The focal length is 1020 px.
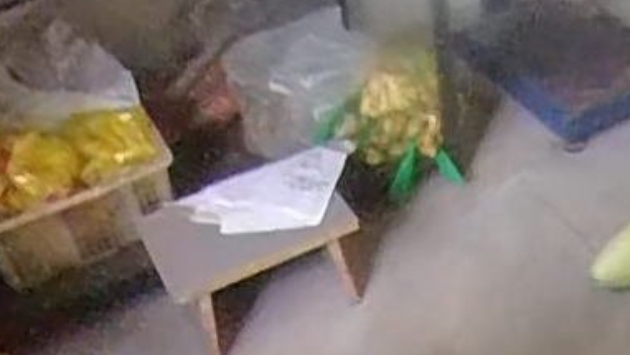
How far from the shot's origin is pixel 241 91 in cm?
194.8

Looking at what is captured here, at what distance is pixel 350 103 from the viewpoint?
1.96 m

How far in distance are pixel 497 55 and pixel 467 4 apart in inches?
4.94

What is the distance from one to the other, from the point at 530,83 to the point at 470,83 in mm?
148

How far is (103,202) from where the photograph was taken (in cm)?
183.7

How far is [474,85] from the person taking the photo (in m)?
2.07

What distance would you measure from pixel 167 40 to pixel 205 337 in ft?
1.97

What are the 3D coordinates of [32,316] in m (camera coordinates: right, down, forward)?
(-0.528, 0.261, 1.951)

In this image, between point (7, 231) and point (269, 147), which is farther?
point (269, 147)

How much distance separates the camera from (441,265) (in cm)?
183.6

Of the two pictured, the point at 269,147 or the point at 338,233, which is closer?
the point at 338,233

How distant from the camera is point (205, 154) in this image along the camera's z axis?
221.9 centimetres

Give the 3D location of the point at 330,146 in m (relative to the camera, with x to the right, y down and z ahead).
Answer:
(0.031, -0.059, 1.952)

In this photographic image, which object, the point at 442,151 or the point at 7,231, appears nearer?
the point at 7,231

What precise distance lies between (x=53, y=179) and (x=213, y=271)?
0.34 metres

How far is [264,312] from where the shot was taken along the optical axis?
1744 millimetres

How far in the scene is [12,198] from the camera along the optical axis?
1.82 metres

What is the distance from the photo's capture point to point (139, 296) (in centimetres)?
196.9

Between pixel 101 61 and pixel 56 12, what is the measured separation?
0.14 meters

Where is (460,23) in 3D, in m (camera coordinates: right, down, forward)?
(0.308, -0.323, 2.147)

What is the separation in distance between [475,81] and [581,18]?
290mm
